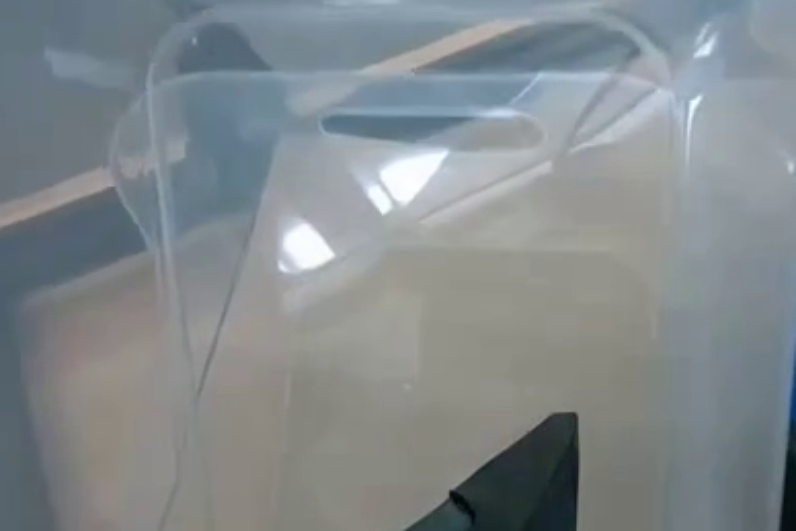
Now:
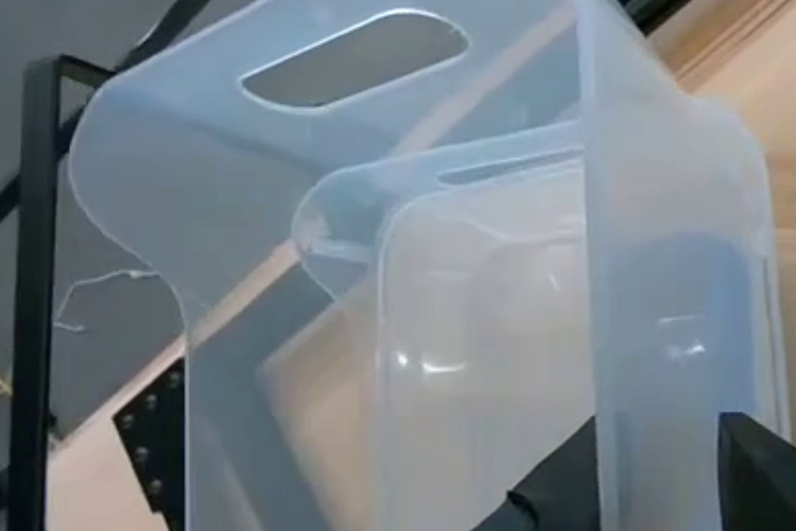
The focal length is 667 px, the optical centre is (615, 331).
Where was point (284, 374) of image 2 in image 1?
[50, 317]
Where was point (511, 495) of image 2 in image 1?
on the gripper
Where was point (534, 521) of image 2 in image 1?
on the gripper
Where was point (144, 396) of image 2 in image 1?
out of view
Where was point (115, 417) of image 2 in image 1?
out of view
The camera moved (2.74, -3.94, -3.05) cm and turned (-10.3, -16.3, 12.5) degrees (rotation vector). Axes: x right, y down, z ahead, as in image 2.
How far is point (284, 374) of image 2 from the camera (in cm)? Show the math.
Match in image 1: (50, 317)
Lens distortion: too large to triangulate
Depth by eye ~ 34.8 cm
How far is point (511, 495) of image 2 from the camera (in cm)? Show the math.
Match in image 1: it moves with the camera, so can't triangulate
Depth by eye ~ 7.5 cm
